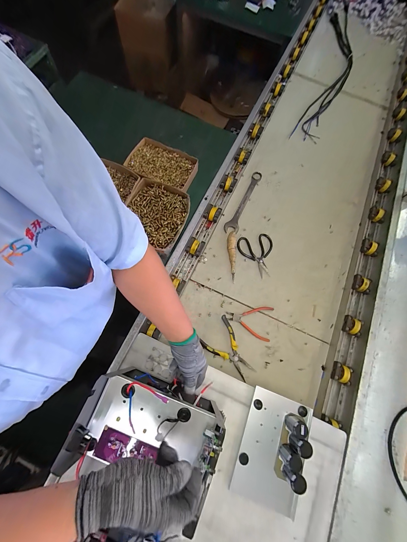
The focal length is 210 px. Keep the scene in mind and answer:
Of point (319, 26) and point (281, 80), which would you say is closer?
point (281, 80)

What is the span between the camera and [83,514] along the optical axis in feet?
0.772

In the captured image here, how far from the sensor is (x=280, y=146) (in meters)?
0.942

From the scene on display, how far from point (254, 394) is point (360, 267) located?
583mm

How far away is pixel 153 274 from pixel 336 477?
656 mm

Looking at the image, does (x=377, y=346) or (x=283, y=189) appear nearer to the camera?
(x=377, y=346)

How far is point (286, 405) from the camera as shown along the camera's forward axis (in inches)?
21.22

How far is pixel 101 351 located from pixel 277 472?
3.105 ft

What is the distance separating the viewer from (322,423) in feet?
1.773

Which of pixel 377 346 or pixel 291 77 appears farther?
pixel 291 77

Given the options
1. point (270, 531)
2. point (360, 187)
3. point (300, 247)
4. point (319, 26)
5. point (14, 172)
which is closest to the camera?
point (14, 172)

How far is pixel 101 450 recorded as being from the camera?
387mm

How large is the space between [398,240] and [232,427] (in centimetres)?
84.8

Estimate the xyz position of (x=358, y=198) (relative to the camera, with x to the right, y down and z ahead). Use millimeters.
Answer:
(623, -292, 837)

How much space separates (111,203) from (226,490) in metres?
0.653

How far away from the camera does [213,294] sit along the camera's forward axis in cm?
69.2

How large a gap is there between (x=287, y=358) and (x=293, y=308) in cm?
16.1

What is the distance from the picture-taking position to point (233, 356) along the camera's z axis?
0.630 metres

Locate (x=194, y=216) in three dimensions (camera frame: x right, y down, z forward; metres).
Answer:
(-0.029, -0.175, 0.671)

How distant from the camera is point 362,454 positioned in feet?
1.700

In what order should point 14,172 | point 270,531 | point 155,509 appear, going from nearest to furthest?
point 14,172
point 155,509
point 270,531

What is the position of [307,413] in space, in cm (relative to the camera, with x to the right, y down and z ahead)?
(26.4, 36.3, 52.9)

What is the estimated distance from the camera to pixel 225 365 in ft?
2.055
